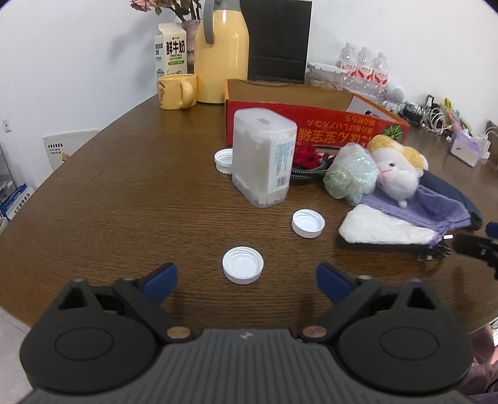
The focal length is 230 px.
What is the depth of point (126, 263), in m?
0.169
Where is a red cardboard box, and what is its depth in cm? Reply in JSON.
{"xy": [331, 118], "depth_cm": 31.6}
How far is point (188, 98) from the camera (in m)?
0.450
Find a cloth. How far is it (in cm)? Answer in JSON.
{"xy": [429, 209], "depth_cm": 20.8}
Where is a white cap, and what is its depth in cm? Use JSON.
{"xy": [242, 263], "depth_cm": 16.8}
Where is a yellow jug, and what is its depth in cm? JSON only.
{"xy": [222, 37], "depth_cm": 42.6}
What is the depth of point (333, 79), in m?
0.577
